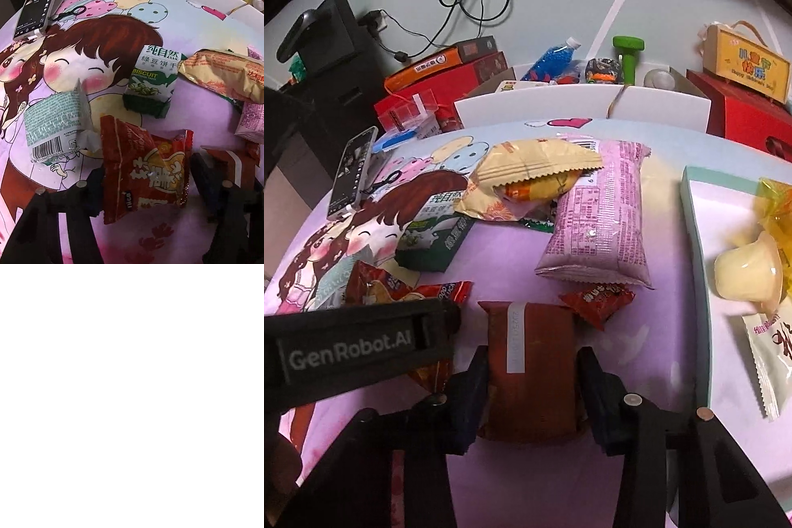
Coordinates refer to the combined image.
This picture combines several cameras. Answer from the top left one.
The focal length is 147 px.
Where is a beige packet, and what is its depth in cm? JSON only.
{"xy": [225, 73], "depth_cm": 10.9}
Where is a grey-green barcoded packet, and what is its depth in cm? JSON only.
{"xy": [56, 121], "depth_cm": 9.7}
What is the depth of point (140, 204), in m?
0.091
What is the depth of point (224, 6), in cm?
23.0
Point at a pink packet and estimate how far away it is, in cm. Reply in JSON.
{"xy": [258, 119], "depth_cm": 11.6}
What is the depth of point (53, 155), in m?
0.092
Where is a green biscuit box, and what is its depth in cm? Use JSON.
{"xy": [153, 78], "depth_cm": 12.4}
